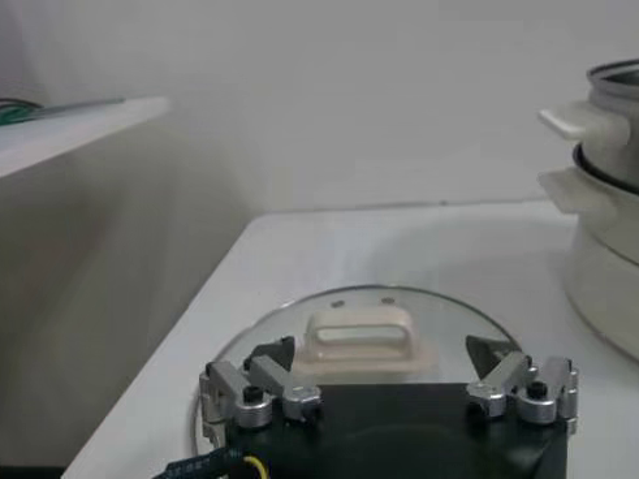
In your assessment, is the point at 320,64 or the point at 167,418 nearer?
the point at 167,418

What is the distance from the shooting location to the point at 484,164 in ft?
2.119

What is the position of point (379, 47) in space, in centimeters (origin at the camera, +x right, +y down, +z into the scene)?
(8.6, -27.1, 60.0)

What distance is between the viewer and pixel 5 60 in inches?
27.32

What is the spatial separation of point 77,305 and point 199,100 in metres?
0.502

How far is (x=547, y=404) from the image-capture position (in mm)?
140

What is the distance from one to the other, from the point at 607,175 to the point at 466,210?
0.335 m

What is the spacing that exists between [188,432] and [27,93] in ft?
2.073

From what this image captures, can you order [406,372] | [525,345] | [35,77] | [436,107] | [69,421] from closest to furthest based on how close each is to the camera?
[406,372]
[525,345]
[436,107]
[35,77]
[69,421]

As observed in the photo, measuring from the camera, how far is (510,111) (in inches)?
23.88

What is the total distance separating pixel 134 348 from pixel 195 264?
0.264 meters

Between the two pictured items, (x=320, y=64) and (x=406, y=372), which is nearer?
(x=406, y=372)

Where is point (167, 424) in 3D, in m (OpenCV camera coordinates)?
(-0.124, 0.152, 0.361)

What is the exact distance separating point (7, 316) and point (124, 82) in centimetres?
58.0

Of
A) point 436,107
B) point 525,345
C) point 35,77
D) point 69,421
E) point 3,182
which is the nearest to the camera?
point 525,345

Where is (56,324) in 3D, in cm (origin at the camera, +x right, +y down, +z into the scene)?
(-53.6, 17.5, 92.3)

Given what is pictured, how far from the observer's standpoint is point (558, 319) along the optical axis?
0.398m

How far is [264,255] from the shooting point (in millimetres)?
603

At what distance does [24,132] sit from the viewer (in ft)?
1.433

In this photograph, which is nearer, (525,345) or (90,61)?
(525,345)

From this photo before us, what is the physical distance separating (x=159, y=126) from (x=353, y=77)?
31.8 cm

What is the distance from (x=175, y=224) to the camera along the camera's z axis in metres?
0.778

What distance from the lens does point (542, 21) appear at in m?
0.550
